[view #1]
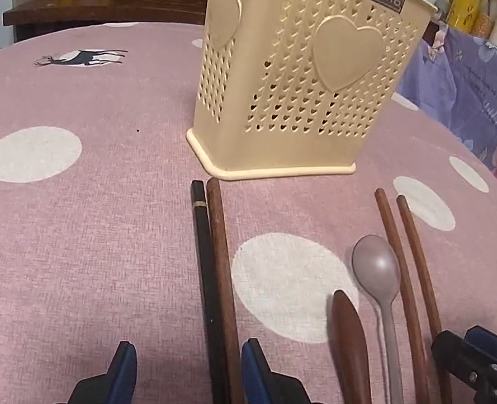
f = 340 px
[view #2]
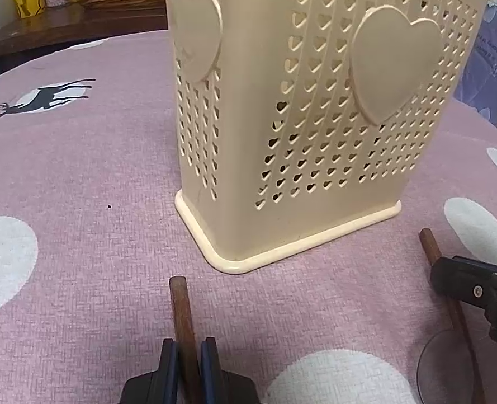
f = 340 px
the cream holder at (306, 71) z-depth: 98 mm
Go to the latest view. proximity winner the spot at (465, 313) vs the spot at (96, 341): the spot at (96, 341)
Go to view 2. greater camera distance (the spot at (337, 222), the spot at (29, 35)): the spot at (29, 35)
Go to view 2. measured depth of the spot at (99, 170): 199 mm
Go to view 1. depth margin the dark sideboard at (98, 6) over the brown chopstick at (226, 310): 475 mm
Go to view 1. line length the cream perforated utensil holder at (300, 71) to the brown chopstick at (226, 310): 136 mm
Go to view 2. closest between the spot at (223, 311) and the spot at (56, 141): the spot at (223, 311)
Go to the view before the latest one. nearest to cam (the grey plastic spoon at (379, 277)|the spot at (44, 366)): the spot at (44, 366)
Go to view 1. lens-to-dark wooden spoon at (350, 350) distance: 141 mm
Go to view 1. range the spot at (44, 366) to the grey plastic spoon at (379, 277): 173 mm
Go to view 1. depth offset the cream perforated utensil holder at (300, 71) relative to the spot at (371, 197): -73 mm
